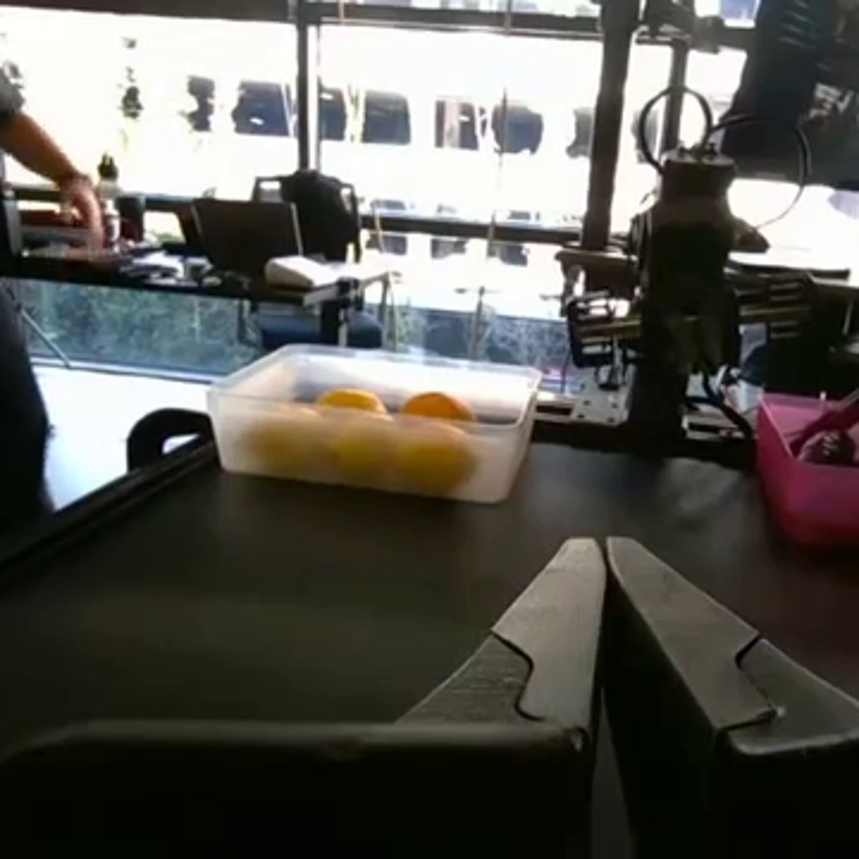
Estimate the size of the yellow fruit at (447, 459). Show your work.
True size ≈ 6.2 cm
Edge pixels: (397, 459), (476, 459)
Size in the image = 476 − 397 = 79 px
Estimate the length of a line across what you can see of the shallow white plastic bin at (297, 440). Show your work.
True size ≈ 25.5 cm
Edge pixels: (208, 398), (527, 438)
Size in the image = √((527 − 208)² + (438 − 398)²) = 321 px
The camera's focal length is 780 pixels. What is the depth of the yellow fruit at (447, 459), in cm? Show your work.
Depth = focal length × true size / size in the image = 780 × 6.2 / 79 = 61.2 cm
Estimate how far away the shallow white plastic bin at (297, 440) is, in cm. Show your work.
Depth = focal length × true size / size in the image = 780 × 25.5 / 321 = 62.0 cm
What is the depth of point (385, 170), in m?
3.35
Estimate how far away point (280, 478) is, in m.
0.62
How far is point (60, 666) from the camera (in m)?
0.38
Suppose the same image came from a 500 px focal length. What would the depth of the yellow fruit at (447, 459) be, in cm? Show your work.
Depth = focal length × true size / size in the image = 500 × 6.2 / 79 = 39.2 cm
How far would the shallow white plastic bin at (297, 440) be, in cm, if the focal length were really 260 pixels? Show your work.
Depth = focal length × true size / size in the image = 260 × 25.5 / 321 = 20.7 cm
